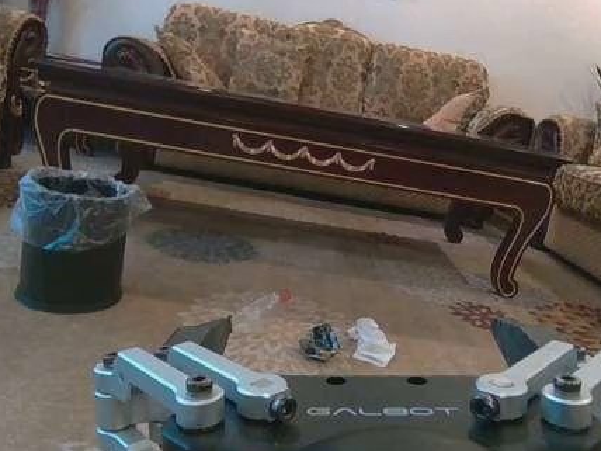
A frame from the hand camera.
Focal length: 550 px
Measured from the camera, the dark scrap located at (319, 342) is 1.23 m away.
From where the picture was taken, the surface at (309, 34) is about 3.42 m away.
The z-distance from the camera to the surface at (63, 218) is 1.18 m.
The picture puts the surface at (2, 142) at a depth of 2.39 m.
From the dark scrap located at (319, 342) to the surface at (520, 68) it is 3.18 m.
From where the picture was taken, the surface at (530, 56) is about 3.68 m away.
The distance from the surface at (591, 100) to the surface at (530, 56) is 0.53 m.
